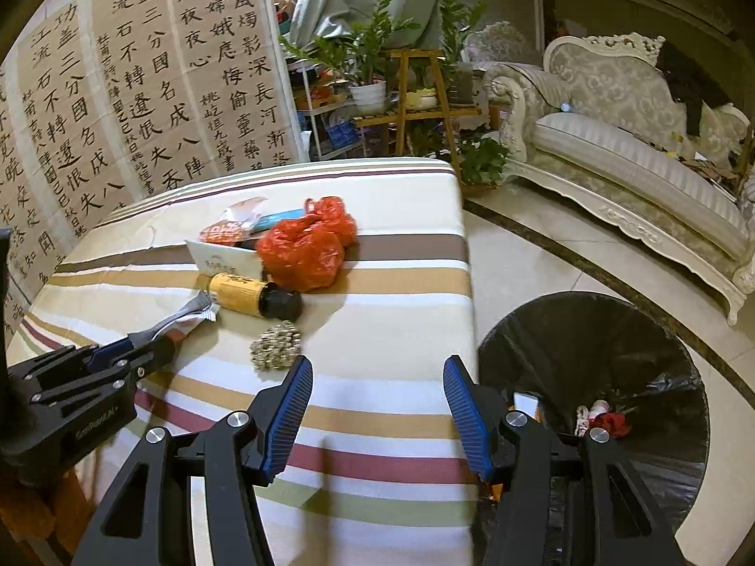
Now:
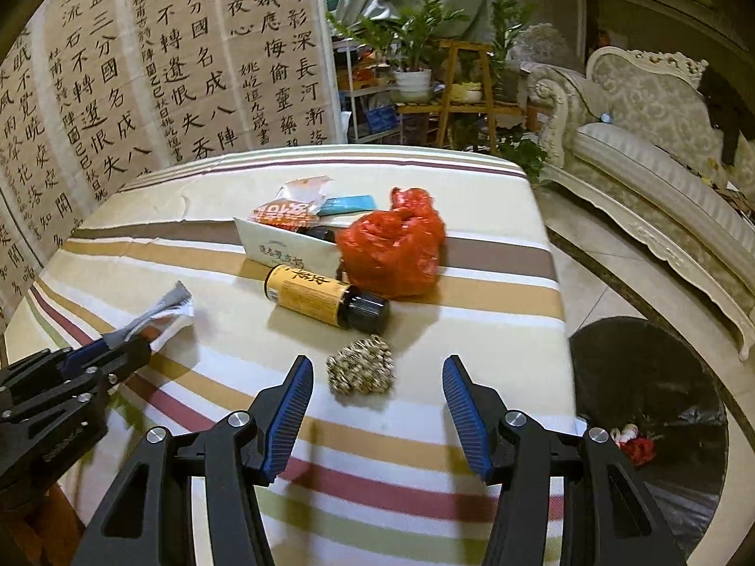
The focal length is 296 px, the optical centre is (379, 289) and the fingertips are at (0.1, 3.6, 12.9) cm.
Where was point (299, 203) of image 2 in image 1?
[234, 222]
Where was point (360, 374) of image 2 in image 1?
[272, 353]
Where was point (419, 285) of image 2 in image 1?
[323, 277]
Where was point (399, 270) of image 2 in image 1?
[302, 266]
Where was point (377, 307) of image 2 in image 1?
[287, 297]
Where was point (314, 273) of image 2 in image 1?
[242, 276]
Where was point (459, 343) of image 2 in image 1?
[365, 324]
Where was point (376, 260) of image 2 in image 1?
[283, 259]
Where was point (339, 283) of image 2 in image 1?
[259, 281]
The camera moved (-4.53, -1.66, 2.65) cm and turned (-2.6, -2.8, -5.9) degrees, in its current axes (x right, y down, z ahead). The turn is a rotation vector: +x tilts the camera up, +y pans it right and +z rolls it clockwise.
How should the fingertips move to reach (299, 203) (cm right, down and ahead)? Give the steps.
Same point in image 1: (234, 222)
Lens distortion: too large to triangulate
Depth ≈ 19.4 cm
Right of the camera ≈ -5.6 cm
Down from the camera ≈ -6.0 cm
From the fingertips = (right, down, depth) - fingertips = (-5.6, -6.0, 19.4) - (0.1, 3.6, 12.9) = (-5.7, -9.6, 6.5) cm
Between the fingers? no
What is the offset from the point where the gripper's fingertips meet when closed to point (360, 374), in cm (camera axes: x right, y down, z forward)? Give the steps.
Same point in image 1: (272, 353)
Lens distortion: too large to triangulate
Depth ≈ 13.0 cm
Right of the camera = (x - centre x) * depth / focal length = (360 - 379) * 13.0 / 296 = -0.8 cm
Down from the camera = (y - centre y) * depth / focal length = (374 - 289) * 13.0 / 296 = 3.7 cm
From the fingertips = (right, down, depth) - fingertips = (-0.8, 3.7, 13.0) - (0.1, 3.6, 12.9) = (-0.9, 0.1, 0.1) cm
Between the fingers? yes
